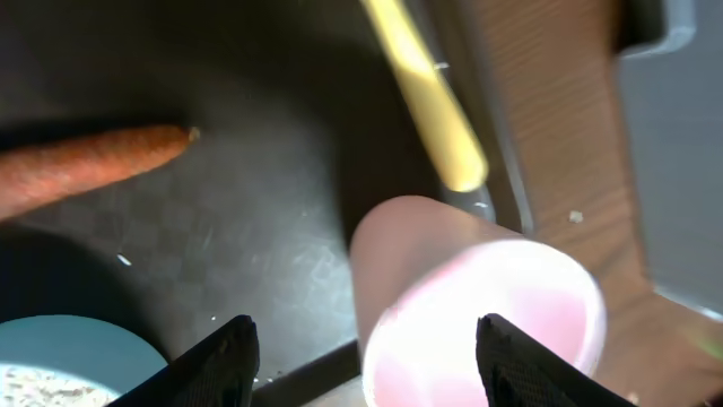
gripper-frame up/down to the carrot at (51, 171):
up: 2.4 cm
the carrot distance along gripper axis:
5.5 cm
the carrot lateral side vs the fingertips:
left
